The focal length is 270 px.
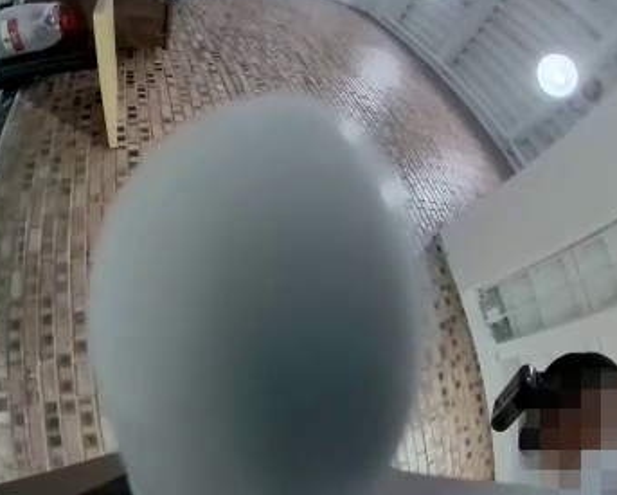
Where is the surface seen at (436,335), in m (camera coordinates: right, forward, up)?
(0.662, 1.366, -0.412)

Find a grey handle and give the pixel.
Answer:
(250, 335)

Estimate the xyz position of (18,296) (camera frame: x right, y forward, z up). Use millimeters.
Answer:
(-940, 554, -122)

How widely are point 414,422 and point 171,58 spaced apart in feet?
8.178

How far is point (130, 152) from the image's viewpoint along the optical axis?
104.8 cm

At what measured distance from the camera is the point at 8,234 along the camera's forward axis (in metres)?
0.615

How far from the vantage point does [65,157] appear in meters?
0.882

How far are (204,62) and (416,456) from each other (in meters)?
2.546

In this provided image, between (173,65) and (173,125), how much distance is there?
66.9 centimetres

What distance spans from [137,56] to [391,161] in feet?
5.976

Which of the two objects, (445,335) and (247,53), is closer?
(445,335)

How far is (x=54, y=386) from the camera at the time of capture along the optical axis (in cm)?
50.2

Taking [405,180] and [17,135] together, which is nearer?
[17,135]

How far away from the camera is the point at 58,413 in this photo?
471 mm

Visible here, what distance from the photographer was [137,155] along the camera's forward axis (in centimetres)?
105.5

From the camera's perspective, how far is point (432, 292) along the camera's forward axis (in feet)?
4.902

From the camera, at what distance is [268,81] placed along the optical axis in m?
1.833

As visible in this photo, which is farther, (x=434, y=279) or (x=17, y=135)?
(x=434, y=279)
